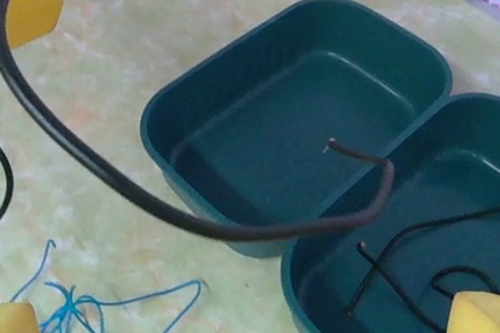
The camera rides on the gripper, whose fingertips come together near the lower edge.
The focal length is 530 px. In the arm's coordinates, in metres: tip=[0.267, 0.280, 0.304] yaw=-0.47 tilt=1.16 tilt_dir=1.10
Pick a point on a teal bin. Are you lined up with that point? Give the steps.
Teal bin: at (237, 131)
Going straight down, the gripper lands: below the image
Offset right in the image: about -0.003 m
Offset up in the image: about 0.273 m
Image right, in the arm's axes = (cos(yaw), sin(yaw)) = (cos(-0.47), sin(-0.47)) = (0.892, -0.453)
Image up, in the arm's axes = (-sin(yaw), cos(yaw)) = (0.453, 0.892)
Move = offset right * image right + offset up * image up = -0.003 * (0.892, -0.453) + 0.273 * (0.453, 0.892) = (0.121, 0.245) m
New position = tip + move = (0.267, 0.280) + (0.121, 0.245) = (0.388, 0.525) m
Length of the move = sqrt(0.121^2 + 0.245^2) = 0.273 m
Lined up (within 0.02 m)? 0.273 >= 0.02, so no
